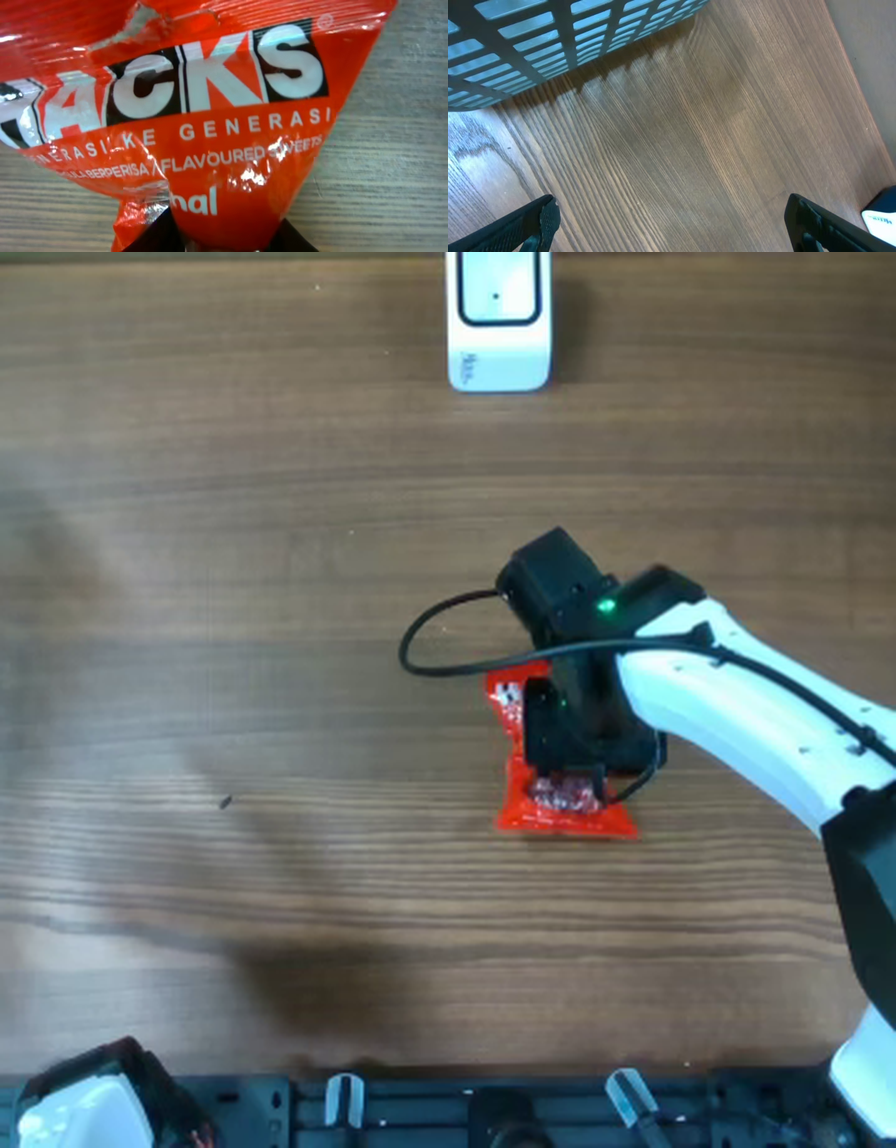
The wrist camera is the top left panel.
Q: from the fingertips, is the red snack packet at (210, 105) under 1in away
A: no
